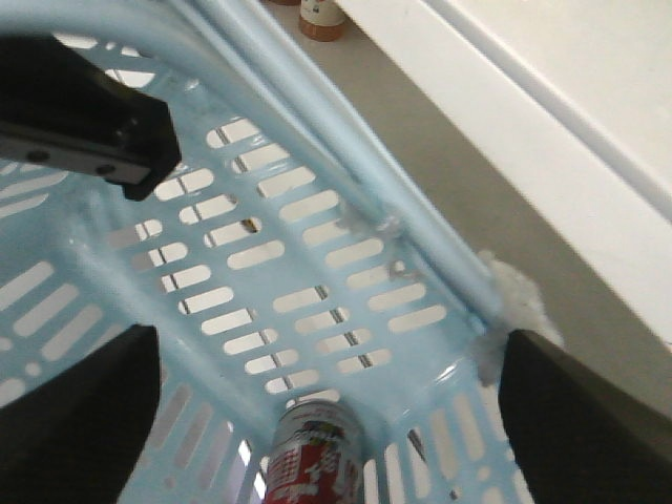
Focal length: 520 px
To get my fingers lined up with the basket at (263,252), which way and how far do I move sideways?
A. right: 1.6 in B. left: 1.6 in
B
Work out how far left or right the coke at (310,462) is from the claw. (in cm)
left: 1.4 cm
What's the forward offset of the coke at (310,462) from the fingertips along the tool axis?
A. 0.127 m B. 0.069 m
A
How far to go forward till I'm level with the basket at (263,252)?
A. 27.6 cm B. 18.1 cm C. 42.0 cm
B
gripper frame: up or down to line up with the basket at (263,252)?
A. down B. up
A
